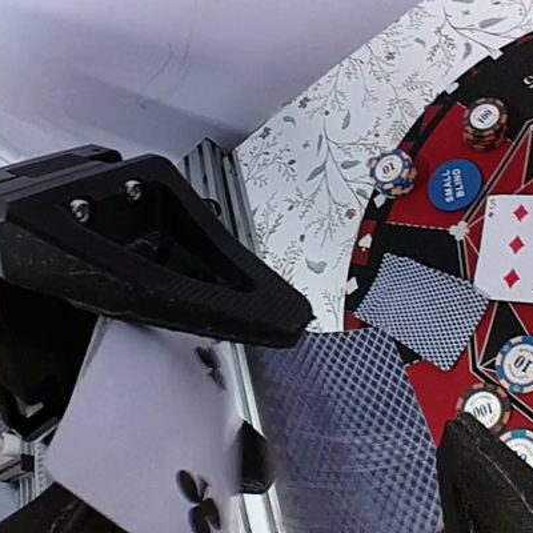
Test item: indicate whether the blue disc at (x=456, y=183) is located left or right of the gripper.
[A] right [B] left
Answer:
A
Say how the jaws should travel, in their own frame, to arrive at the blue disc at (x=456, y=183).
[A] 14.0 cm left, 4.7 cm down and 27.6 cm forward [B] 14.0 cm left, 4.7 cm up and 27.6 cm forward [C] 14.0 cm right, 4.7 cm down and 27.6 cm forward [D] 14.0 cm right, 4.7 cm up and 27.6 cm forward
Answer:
C
